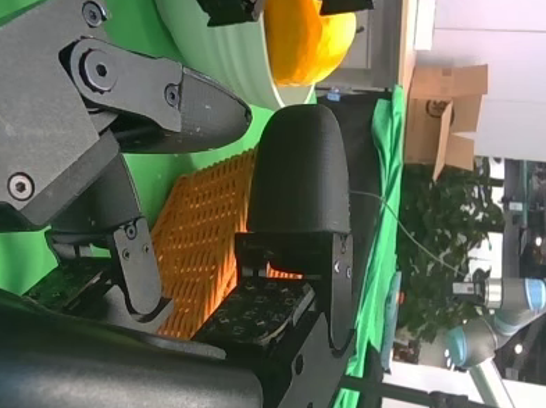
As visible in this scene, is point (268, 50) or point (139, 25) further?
point (139, 25)

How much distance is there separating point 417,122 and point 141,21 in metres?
2.14

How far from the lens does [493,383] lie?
5.189 ft

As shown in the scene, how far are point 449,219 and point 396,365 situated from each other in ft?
8.68

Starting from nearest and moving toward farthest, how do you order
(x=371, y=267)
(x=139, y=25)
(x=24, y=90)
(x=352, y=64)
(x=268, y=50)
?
1. (x=24, y=90)
2. (x=268, y=50)
3. (x=139, y=25)
4. (x=371, y=267)
5. (x=352, y=64)

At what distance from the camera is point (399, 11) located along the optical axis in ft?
6.76

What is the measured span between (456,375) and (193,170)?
1.83 meters

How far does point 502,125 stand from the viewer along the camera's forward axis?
2.65 m

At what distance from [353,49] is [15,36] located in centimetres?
224.1

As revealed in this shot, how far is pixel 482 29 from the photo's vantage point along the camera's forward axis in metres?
2.29

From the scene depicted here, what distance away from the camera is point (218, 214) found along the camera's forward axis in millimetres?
373

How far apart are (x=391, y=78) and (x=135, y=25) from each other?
80.72 inches

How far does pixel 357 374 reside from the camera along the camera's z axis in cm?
101.3

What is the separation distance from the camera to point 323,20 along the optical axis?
0.30 m

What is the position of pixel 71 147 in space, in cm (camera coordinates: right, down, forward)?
(-4.1, -1.1, 11.0)

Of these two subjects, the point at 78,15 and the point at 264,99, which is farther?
the point at 264,99

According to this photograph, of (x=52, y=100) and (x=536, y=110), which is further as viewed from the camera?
(x=536, y=110)

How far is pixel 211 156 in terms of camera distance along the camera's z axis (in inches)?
20.02

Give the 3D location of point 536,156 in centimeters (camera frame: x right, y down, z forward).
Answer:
(133.1, -23.9, 276.0)

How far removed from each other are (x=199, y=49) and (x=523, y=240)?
18.699 feet

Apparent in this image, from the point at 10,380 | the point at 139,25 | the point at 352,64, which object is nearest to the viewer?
the point at 10,380

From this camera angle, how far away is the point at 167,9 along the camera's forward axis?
0.37 m

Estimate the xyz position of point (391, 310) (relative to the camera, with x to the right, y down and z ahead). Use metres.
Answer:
(0.390, 0.352, 1.771)
